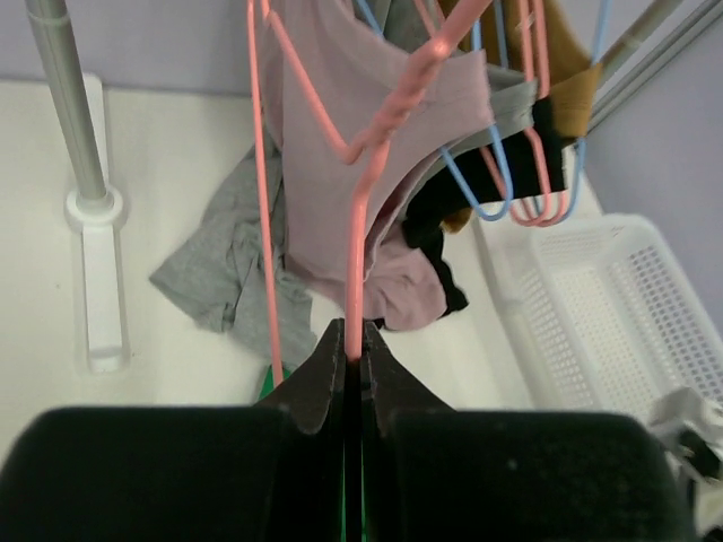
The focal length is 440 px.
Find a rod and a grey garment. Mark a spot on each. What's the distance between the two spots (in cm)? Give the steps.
Rod: pixel (76, 129), depth ~ 36.9 cm
Grey garment: pixel (211, 277), depth ~ 49.6 cm
Difference across the image ~ 14.5 cm
Depth difference = 49.6 - 36.9 = 12.7 cm
Straight-line distance = sqrt(difference across the image**2 + depth difference**2) = sqrt(14.5**2 + 12.7**2) = 19.3 cm
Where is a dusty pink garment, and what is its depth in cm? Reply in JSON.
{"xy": [355, 68], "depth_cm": 32.2}
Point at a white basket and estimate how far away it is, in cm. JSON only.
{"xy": [624, 333], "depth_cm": 70.2}
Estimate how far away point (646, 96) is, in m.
0.807
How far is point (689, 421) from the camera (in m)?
0.253
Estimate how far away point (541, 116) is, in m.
0.292
